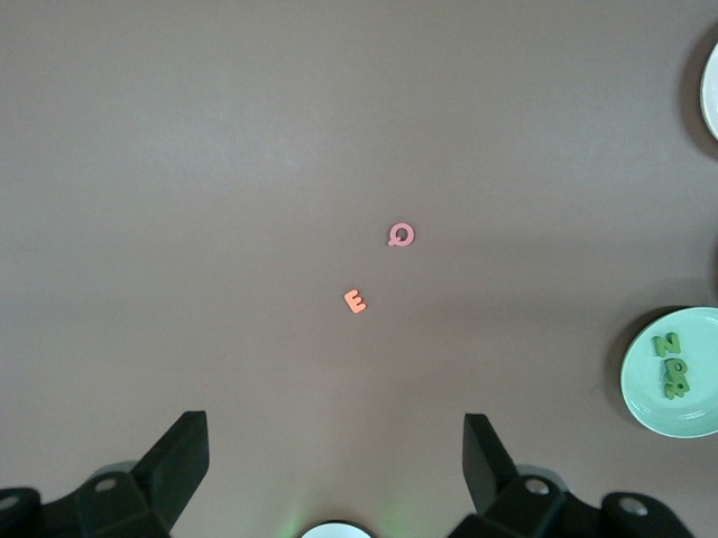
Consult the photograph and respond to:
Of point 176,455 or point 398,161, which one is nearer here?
point 176,455

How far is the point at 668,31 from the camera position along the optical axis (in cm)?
55.1

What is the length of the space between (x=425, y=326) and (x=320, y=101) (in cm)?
34.9

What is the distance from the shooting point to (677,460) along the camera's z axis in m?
0.667

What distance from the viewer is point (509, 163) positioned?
0.590 m

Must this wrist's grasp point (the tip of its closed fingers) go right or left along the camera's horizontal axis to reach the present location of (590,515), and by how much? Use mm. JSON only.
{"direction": "right", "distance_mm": 64}

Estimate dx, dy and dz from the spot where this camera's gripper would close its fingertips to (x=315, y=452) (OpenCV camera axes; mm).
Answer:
(-64, 223, 527)

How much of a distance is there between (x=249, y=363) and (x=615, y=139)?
60.9 cm

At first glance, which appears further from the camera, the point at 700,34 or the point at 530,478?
the point at 700,34

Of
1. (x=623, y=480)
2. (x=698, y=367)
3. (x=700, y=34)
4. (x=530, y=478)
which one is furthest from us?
(x=623, y=480)

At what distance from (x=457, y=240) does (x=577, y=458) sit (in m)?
0.397

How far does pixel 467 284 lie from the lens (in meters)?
0.625

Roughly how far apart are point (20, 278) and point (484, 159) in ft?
2.315

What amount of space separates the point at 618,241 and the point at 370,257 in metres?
0.348

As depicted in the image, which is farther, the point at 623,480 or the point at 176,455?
the point at 623,480

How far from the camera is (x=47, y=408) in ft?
2.281

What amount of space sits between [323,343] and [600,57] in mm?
541

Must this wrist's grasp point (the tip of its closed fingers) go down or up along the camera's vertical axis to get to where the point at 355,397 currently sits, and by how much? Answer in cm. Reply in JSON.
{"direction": "down", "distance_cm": 12.8}

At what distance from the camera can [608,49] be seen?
1.827 ft

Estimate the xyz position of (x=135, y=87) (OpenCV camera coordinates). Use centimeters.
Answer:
(-31.2, -25.5, 59.1)

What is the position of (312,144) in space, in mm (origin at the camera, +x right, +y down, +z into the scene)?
(-69, -178, 596)

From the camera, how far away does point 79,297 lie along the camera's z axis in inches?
25.81

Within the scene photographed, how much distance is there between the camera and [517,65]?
56.5 centimetres

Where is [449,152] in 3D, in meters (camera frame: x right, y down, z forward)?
(0.118, -0.164, 0.591)

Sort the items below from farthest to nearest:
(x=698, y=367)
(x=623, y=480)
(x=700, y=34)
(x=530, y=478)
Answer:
(x=623, y=480) > (x=698, y=367) > (x=700, y=34) > (x=530, y=478)

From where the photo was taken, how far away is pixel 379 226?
61.5 cm

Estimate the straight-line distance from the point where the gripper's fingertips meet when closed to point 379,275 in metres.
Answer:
0.469
